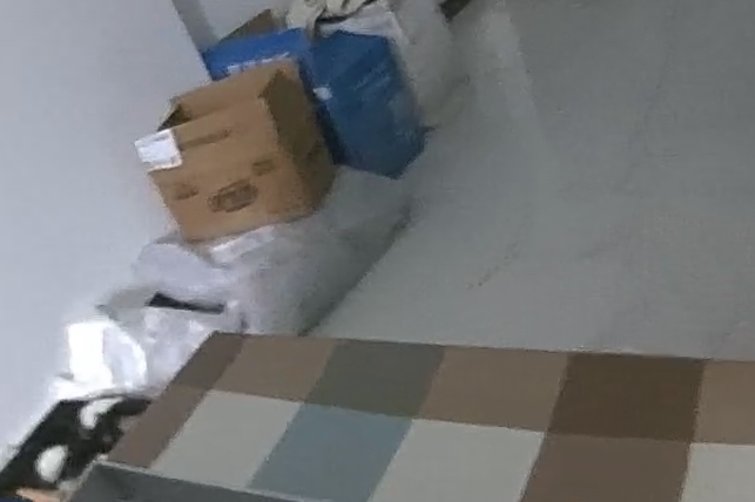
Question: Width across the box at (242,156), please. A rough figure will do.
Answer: Best guess: 29 cm.

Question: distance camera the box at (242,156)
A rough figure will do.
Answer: 114 cm from the camera.

